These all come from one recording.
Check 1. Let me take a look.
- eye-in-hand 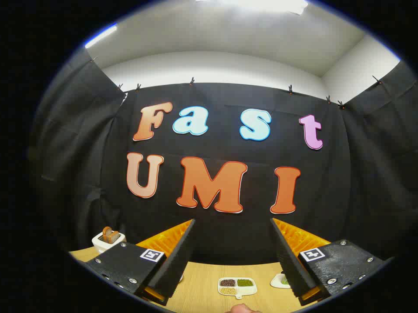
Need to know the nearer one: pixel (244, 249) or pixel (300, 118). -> Pixel (244, 249)
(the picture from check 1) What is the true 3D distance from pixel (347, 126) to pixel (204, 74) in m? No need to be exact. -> Approximately 1.59 m
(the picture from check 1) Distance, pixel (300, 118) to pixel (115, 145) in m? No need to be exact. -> Approximately 1.31 m
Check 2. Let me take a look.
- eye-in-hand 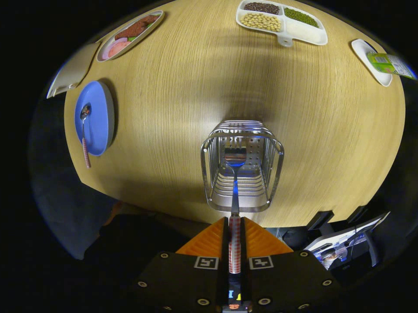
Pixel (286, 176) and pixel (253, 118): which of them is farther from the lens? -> Pixel (286, 176)
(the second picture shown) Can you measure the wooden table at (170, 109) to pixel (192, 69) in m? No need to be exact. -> Approximately 0.08 m
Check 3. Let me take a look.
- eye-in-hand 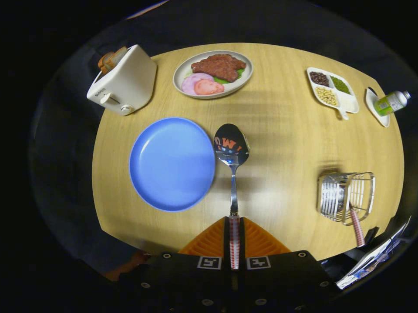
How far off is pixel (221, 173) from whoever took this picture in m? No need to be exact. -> Approximately 0.28 m
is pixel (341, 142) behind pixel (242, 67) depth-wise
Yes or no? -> No
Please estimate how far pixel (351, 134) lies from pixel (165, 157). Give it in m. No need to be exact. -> Approximately 0.45 m
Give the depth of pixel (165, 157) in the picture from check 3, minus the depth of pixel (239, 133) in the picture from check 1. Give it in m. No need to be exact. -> -0.48 m
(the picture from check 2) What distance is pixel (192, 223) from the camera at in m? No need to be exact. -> Approximately 0.36 m
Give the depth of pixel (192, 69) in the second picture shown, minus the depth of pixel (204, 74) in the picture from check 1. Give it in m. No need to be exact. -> -1.28 m
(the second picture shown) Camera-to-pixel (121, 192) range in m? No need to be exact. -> Approximately 0.38 m
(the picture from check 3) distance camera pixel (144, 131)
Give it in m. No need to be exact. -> Approximately 0.30 m
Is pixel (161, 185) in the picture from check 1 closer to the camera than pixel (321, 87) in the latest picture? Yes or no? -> No
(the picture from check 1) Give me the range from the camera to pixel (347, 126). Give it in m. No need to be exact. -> Approximately 0.62 m
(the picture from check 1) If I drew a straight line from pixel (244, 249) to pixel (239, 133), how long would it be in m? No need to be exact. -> Approximately 0.76 m
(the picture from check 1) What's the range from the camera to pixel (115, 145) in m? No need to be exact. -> Approximately 0.92 m
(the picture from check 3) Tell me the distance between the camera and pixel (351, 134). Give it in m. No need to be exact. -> Approximately 0.21 m
